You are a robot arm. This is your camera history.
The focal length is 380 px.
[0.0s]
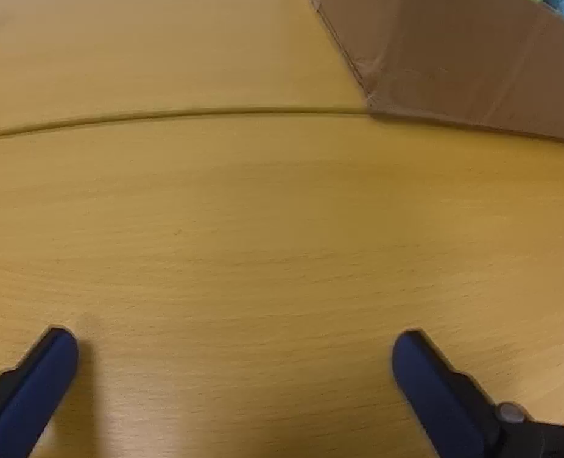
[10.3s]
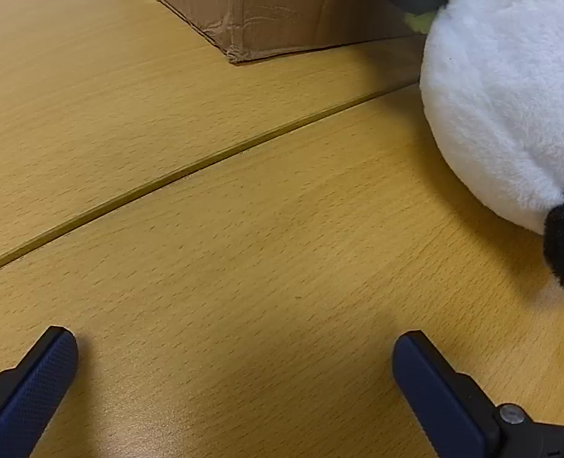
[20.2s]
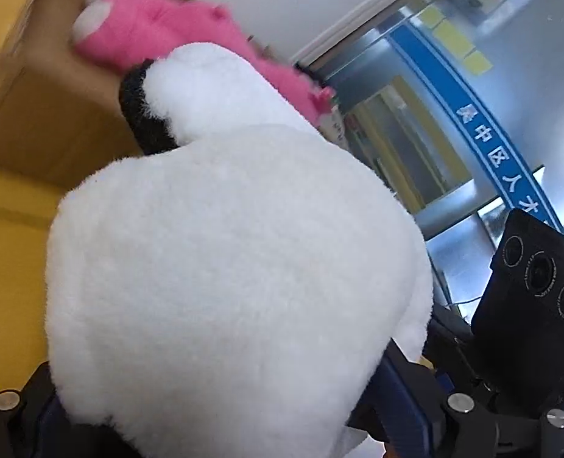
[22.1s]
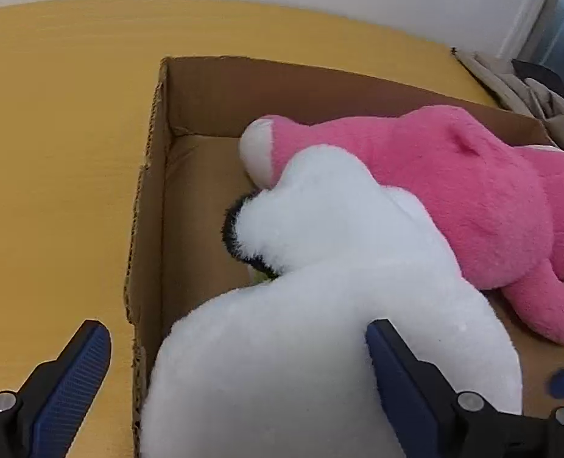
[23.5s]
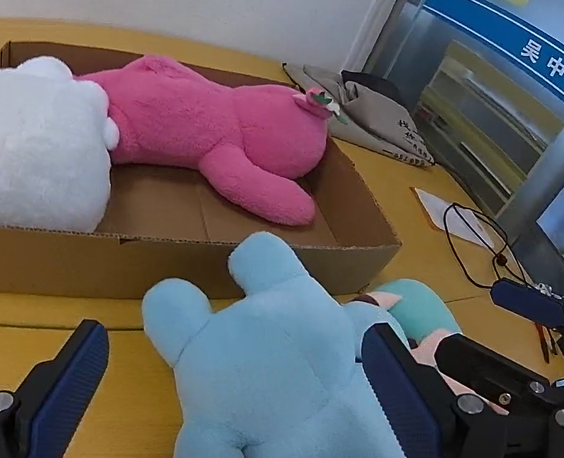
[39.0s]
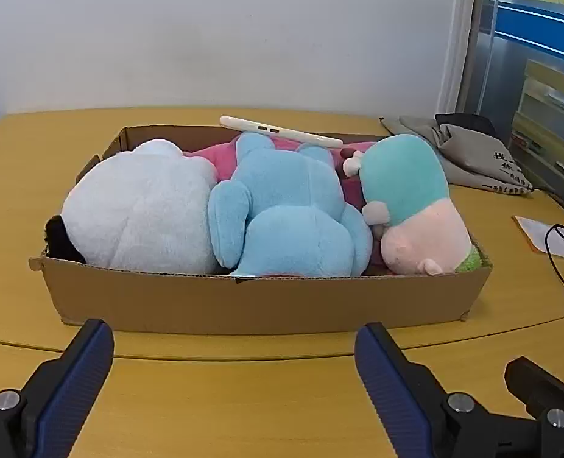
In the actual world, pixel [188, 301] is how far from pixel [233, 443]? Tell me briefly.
Around 4.8 inches, point to point.
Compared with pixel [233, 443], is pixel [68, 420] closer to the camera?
Yep.
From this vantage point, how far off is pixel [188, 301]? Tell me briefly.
11.8 inches or so.
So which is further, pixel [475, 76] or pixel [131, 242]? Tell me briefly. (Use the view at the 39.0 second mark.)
Pixel [475, 76] is more distant.
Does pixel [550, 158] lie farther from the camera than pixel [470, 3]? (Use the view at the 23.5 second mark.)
Nope.
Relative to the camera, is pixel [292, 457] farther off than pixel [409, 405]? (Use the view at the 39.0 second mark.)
Yep.
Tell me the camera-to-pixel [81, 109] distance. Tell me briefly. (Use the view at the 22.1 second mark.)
I'd estimate 12.2 inches.
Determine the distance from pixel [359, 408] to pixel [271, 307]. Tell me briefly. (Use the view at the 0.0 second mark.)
1.8 inches or so.
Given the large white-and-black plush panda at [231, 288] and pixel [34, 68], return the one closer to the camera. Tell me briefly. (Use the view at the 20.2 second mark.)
The large white-and-black plush panda at [231, 288] is closest.
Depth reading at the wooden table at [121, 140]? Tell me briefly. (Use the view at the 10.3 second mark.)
Roughly 6.1 inches.
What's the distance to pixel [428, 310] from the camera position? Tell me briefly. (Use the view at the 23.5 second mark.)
It's 11.4 inches away.
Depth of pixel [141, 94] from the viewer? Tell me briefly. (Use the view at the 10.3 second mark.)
Estimated at 6.9 inches.
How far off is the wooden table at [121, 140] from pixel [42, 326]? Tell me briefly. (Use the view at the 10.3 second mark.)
The distance is about 3.5 inches.
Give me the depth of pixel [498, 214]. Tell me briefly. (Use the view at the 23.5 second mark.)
I'd say 30.4 inches.
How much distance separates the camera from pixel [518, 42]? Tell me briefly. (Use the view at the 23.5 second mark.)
Approximately 26.7 inches.
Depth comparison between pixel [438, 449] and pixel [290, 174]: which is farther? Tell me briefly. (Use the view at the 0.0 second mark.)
Farther: pixel [290, 174]
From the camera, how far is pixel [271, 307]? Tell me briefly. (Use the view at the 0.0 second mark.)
Close to 5.0 inches.
